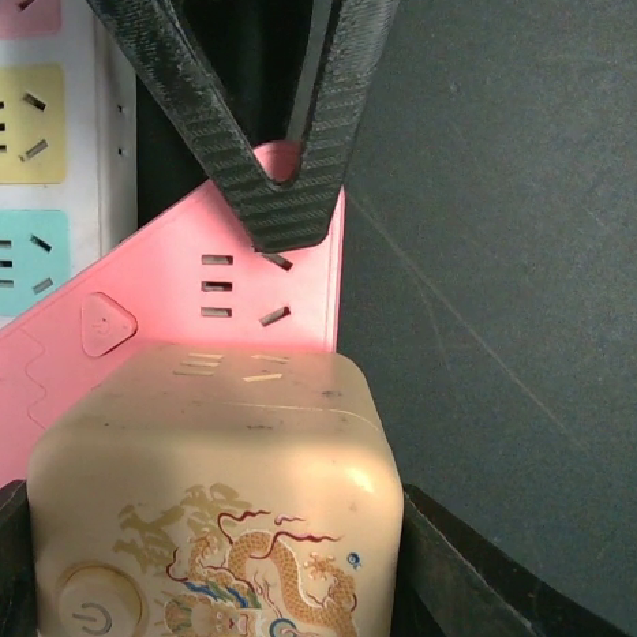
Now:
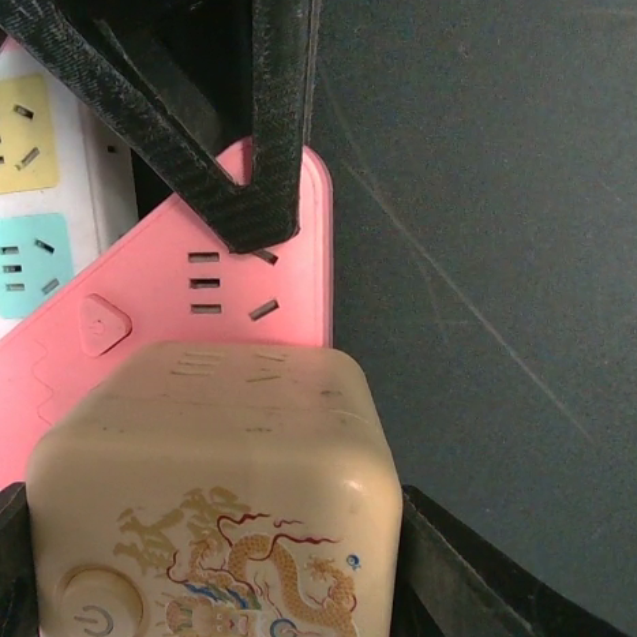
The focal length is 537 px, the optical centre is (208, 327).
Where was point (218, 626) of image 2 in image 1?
moved
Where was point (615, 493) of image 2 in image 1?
[615, 509]
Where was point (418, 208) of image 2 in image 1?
[417, 235]
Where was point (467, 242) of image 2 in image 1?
[464, 267]
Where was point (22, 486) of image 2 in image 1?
on the gripper
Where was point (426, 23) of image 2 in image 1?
[420, 62]
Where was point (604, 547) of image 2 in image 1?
[608, 566]
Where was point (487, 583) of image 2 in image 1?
on the gripper
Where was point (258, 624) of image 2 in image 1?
moved
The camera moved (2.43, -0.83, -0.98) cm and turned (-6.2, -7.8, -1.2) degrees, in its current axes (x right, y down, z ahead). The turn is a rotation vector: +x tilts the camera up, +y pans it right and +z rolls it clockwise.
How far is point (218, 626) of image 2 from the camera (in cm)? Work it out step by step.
In image 1: it moved, so can't triangulate
Depth by eye ≈ 7.7 cm
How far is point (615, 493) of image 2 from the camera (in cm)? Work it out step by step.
In image 1: (615, 509)
Lens distortion: too large to triangulate
Depth by eye ≈ 16.8 cm
